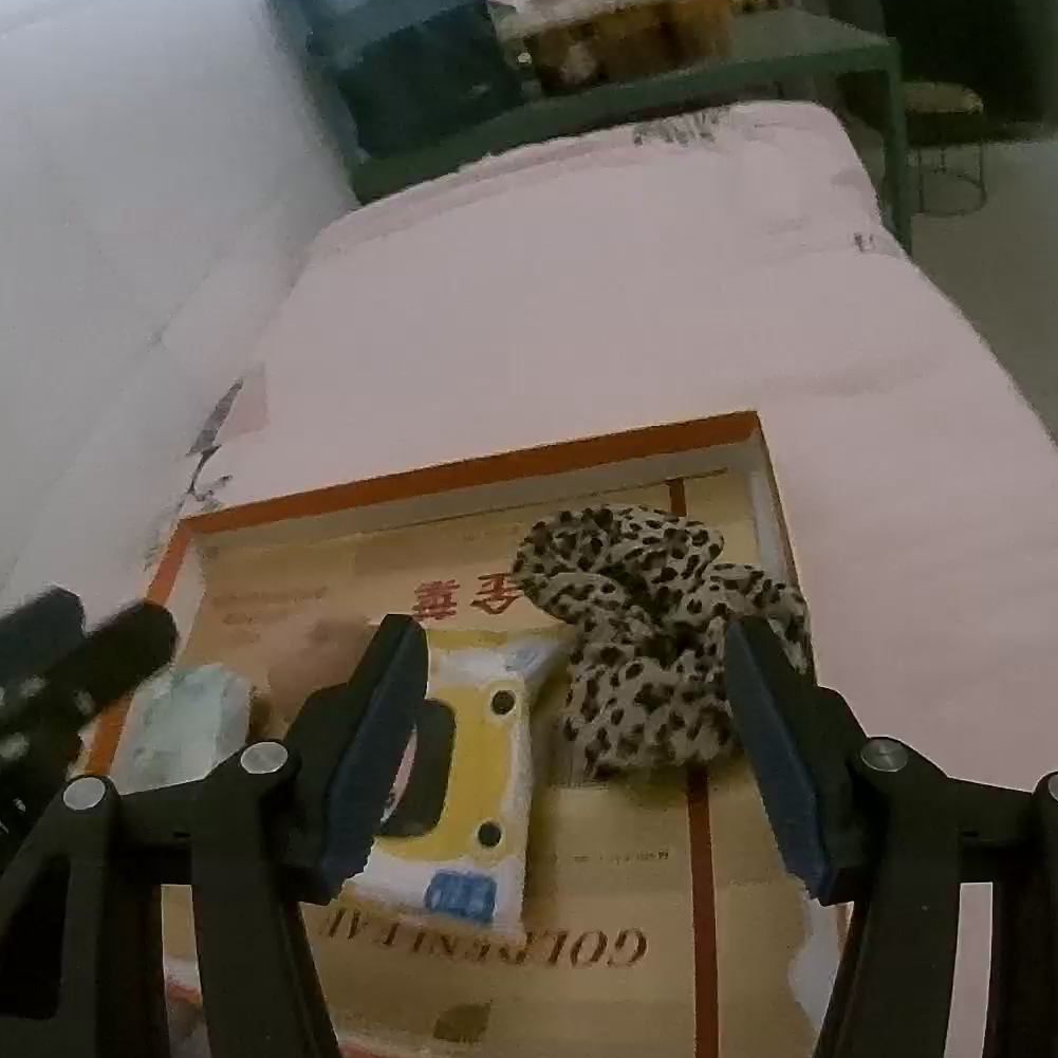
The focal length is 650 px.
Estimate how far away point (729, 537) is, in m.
0.239
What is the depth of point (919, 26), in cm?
133.5
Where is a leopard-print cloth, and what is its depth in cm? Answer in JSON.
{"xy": [647, 595], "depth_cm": 20.2}
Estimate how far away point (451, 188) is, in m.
0.572
